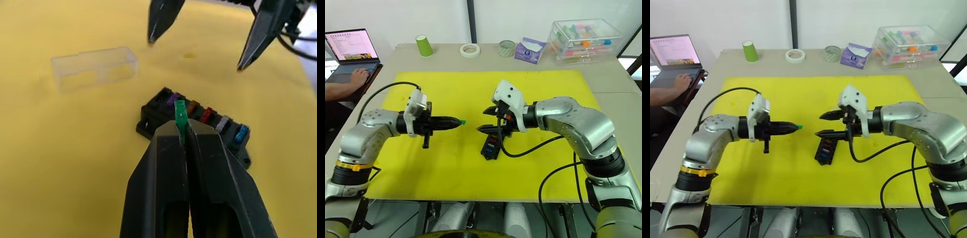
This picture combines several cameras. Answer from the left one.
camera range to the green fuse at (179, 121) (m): 0.09
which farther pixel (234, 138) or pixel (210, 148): pixel (234, 138)
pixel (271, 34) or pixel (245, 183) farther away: pixel (271, 34)
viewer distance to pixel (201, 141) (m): 0.07
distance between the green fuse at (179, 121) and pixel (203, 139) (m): 0.02
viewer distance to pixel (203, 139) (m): 0.07
